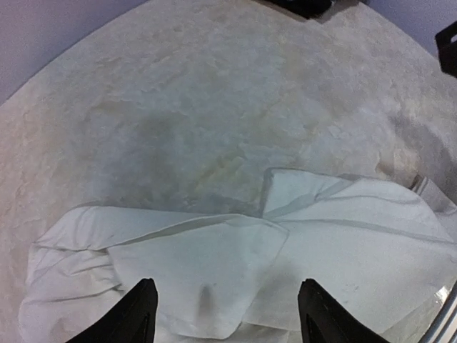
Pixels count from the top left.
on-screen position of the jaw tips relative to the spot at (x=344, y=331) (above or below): Above.
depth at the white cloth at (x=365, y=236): 215mm.
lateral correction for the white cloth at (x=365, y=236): Right.
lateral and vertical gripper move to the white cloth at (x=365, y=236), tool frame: 142mm right, then 67mm down.
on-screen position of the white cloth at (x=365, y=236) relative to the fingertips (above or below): Above.
